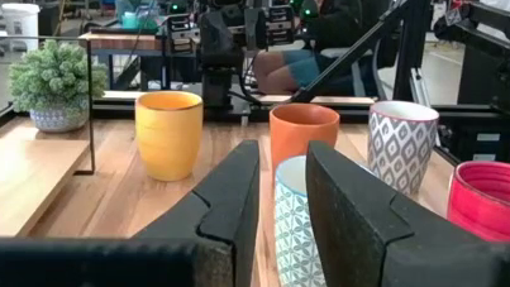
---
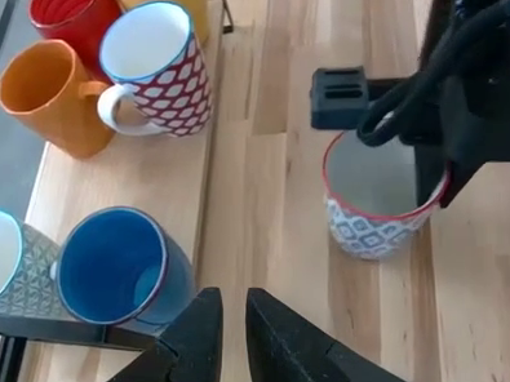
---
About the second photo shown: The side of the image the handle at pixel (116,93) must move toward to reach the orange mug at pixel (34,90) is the left.
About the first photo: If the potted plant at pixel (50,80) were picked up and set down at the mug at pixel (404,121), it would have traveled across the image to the right.
